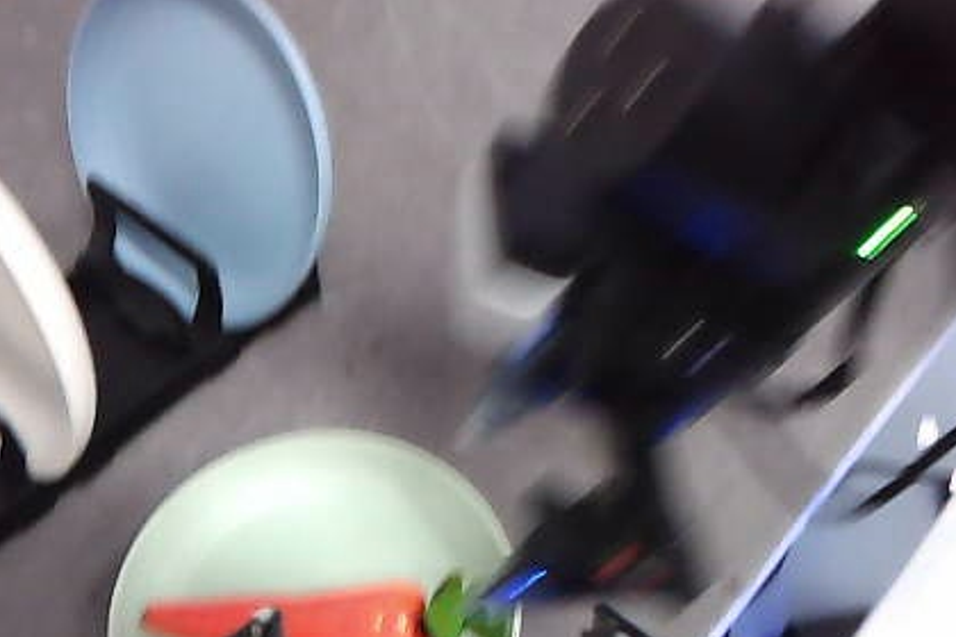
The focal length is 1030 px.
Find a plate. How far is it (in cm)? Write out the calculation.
Position in the image: (194, 108)
Edges: (89, 5), (319, 238)
Apparent size = √((319 − 89)² + (238 − 5)²) = 327 px
Actual size ≈ 18.8 cm
Distance from the camera = focal length × actual size / apparent size = 1030 × 18.8 / 327 = 59.2 cm
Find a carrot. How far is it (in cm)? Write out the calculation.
Position in the image: (369, 619)
Edges: (144, 621), (422, 621)
Apparent size = 422 − 144 = 278 px
Actual size ≈ 13.5 cm
Distance from the camera = focal length × actual size / apparent size = 1030 × 13.5 / 278 = 50.0 cm
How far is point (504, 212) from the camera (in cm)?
31.2
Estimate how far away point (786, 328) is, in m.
0.322
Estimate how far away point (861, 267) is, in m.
0.308
